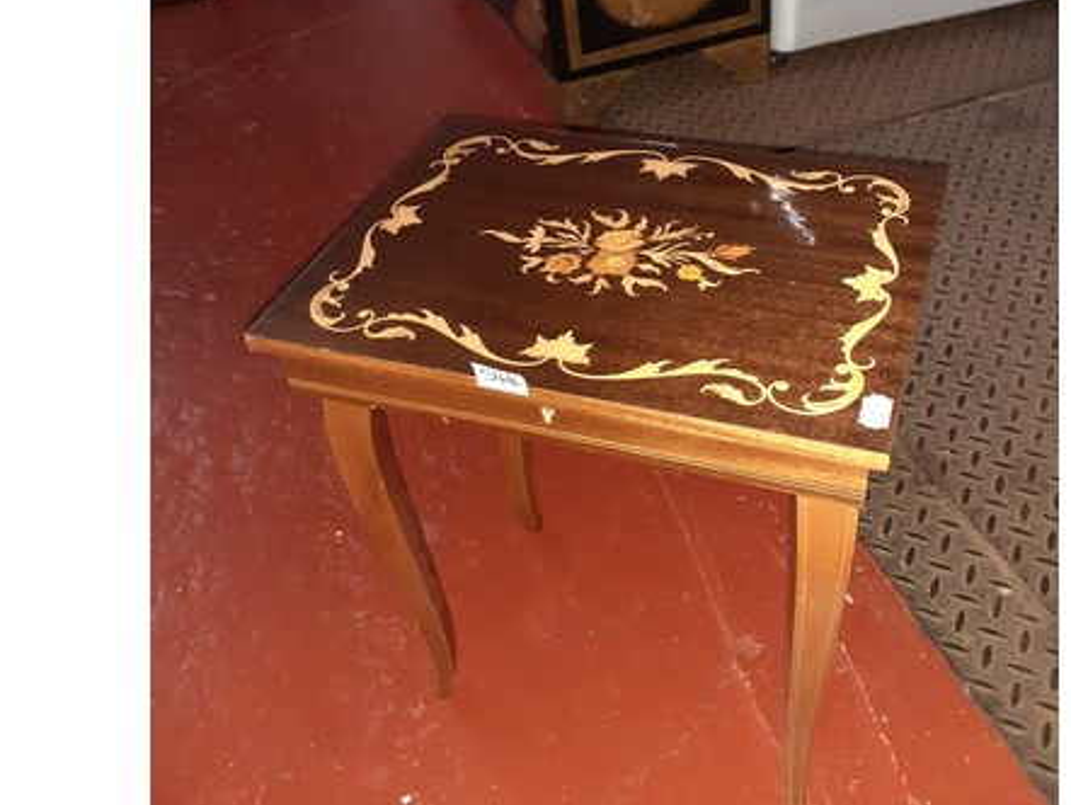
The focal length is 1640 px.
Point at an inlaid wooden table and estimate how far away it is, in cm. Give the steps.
Pixel: (626, 335)
Edge pixels: (272, 306), (907, 360)
Size in the image = √((907 - 272)² + (360 - 306)²) = 637 px
Physical size ≈ 44.2 cm
Depth = focal length × physical size / size in the image = 1640 × 44.2 / 637 = 113.8 cm
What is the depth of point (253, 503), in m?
1.53
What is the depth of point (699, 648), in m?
1.35
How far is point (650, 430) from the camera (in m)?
1.07
